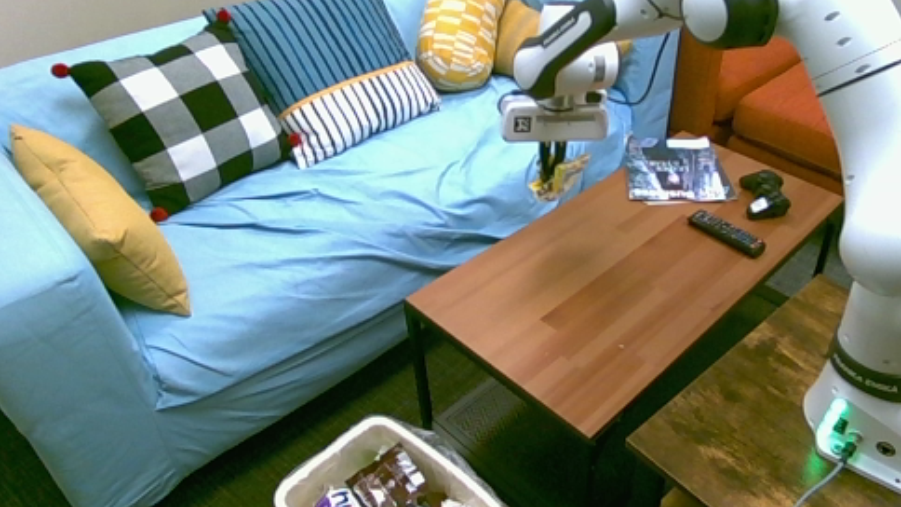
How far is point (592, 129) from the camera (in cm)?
137.6
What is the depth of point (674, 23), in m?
1.010
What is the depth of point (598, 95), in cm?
132.8
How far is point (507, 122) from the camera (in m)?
1.334
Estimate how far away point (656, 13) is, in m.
0.997
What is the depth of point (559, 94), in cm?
118.2
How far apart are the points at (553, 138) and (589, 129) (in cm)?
6.8
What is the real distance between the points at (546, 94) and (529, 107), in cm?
16.7
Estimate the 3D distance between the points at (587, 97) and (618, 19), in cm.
30.9
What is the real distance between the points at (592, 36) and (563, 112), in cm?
29.8
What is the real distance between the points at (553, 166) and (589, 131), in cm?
9.8
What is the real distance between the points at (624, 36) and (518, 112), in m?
0.337
